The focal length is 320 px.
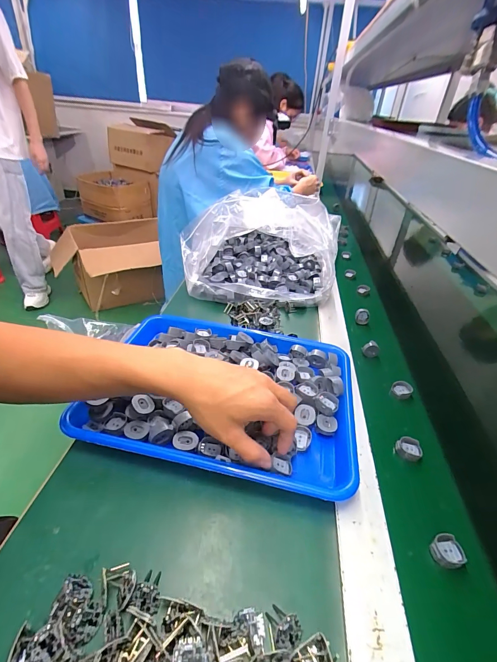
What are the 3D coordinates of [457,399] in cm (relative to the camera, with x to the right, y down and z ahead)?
(62.7, 20.5, 95.3)

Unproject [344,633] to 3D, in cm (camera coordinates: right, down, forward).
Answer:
(7.4, 23.5, 24.7)

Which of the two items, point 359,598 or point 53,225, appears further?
point 53,225

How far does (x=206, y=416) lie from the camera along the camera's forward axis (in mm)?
296

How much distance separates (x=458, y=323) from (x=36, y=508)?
5.330 feet

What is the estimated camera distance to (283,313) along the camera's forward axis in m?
0.626

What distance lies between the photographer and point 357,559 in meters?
0.288

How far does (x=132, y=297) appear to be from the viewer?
1.828 meters

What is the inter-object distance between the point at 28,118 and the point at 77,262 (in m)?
0.634

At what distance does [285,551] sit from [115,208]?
240.5 centimetres

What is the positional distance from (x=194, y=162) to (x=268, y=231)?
44.8cm

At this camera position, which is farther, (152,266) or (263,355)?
(152,266)

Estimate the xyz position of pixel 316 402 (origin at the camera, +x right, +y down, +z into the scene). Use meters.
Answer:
(0.086, 0.091, 0.405)

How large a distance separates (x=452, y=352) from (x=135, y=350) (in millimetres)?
1521

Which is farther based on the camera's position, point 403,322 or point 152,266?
point 152,266

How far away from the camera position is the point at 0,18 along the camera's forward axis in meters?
1.142

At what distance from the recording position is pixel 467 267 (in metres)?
0.877

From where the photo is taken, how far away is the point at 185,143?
103.8 cm

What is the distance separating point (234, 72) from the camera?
3.011 feet

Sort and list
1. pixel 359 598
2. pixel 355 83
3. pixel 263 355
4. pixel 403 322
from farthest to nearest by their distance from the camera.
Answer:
pixel 355 83 > pixel 403 322 > pixel 263 355 > pixel 359 598

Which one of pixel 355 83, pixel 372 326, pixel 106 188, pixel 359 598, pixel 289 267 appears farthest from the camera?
pixel 106 188

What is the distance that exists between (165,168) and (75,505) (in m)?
1.136

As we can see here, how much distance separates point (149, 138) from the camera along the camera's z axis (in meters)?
2.177
